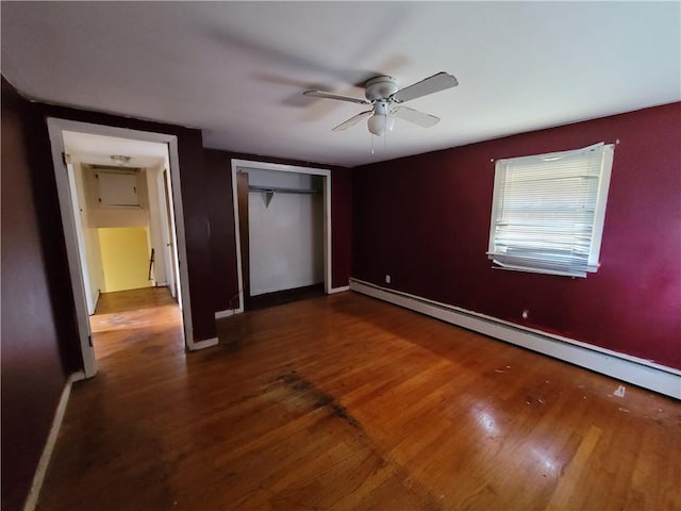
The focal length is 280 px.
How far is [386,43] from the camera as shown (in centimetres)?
136

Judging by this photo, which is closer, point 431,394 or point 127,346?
point 431,394

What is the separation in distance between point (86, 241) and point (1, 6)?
411cm

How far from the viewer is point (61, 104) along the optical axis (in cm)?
212

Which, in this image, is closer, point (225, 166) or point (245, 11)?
point (245, 11)

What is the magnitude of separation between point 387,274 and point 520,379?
242cm

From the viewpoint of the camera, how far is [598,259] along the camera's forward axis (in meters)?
2.50

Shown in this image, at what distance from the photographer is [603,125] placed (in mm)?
2404

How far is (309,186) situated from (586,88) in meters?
3.95

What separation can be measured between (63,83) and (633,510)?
3984mm

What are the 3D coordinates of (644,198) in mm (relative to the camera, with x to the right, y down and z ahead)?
(2451, -459, 2248)

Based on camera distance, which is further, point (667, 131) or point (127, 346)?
point (127, 346)

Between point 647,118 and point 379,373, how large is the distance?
3.00m

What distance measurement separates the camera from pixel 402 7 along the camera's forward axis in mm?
1130

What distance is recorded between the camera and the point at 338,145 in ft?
11.1

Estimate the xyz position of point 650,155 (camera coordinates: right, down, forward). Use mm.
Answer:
(2449, -785, 2199)

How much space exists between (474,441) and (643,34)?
233 cm

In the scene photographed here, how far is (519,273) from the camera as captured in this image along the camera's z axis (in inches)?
120

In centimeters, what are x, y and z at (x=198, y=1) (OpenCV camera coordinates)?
(-55, -99, 108)

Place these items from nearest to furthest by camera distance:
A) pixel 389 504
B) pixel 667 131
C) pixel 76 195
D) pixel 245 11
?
1. pixel 245 11
2. pixel 389 504
3. pixel 667 131
4. pixel 76 195

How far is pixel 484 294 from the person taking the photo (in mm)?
3350

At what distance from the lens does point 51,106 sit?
2133 millimetres

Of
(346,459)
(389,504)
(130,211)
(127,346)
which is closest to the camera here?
(389,504)
